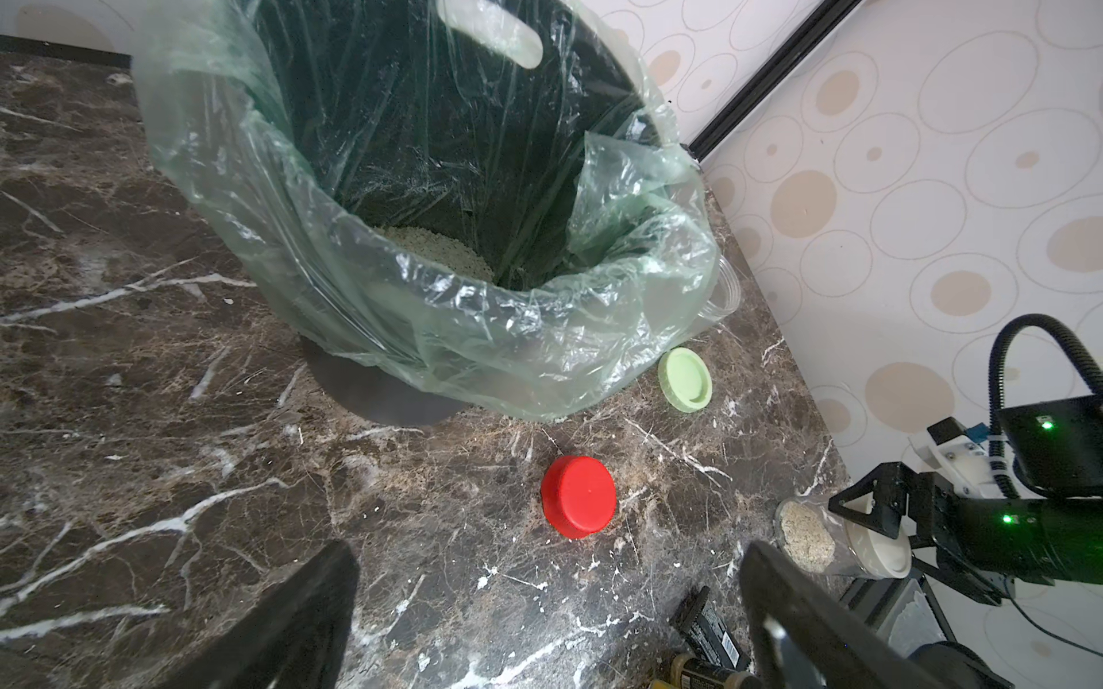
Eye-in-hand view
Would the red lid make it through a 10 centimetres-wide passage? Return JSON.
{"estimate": true}

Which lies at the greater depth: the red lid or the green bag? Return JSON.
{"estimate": "red lid"}

